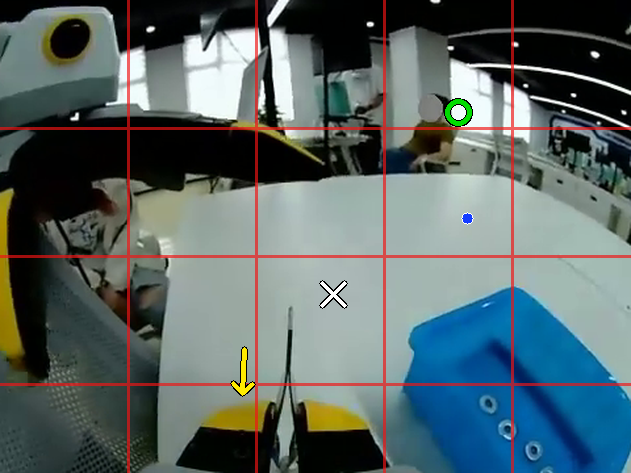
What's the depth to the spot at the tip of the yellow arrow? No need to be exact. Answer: Its depth is about 16 cm.
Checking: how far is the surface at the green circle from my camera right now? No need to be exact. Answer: Close to 435 cm.
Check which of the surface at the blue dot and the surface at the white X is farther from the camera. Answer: The surface at the blue dot is the more distant one.
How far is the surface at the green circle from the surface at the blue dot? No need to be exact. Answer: I get 514 cm.
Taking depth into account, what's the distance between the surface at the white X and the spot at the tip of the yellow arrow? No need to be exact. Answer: It comes to 13 cm.
